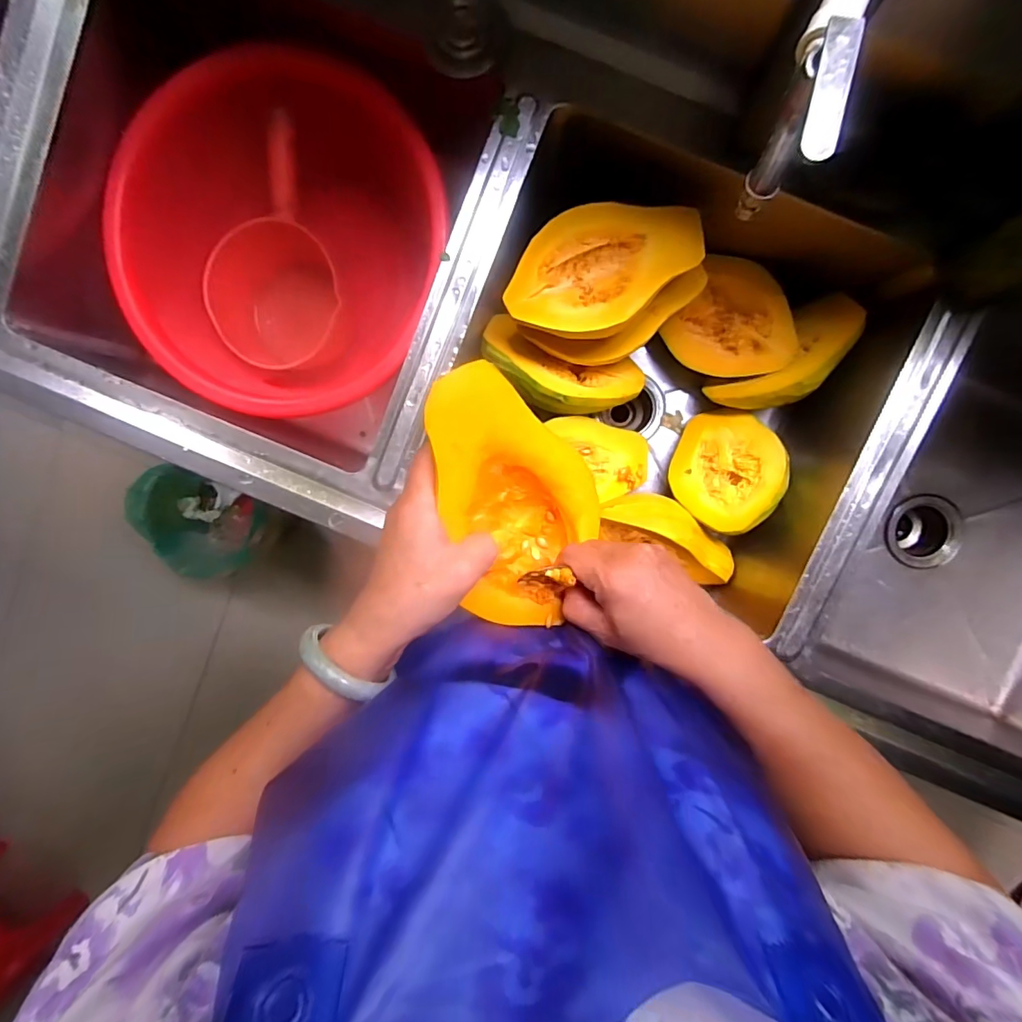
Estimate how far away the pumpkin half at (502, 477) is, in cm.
38.3
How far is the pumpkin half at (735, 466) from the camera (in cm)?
72.2
